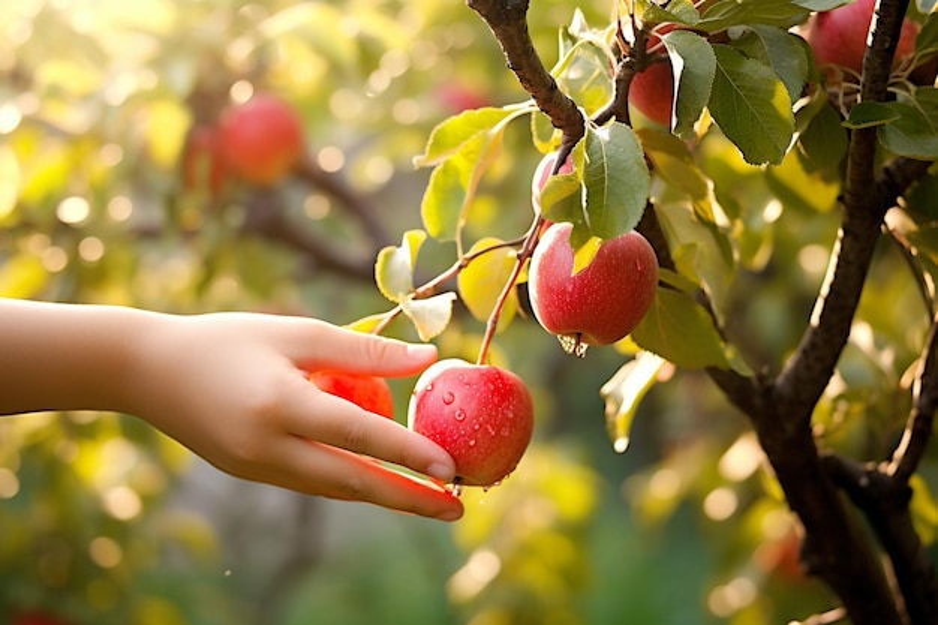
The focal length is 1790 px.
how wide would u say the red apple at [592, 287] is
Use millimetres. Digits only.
70
